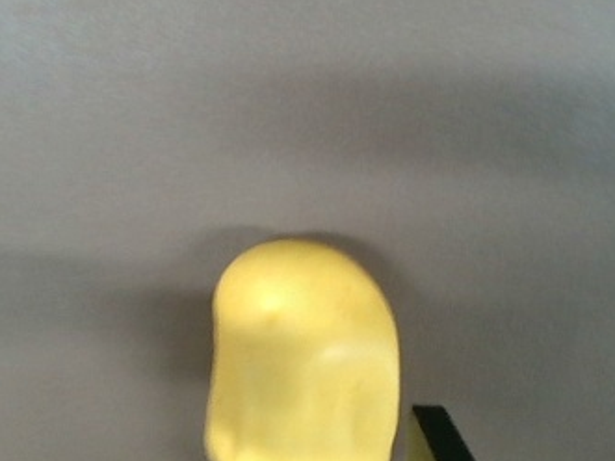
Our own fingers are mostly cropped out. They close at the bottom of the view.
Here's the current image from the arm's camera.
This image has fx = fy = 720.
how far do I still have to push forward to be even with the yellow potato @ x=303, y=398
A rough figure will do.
0.02m.
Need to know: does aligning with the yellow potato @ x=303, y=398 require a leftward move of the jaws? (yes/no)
No.
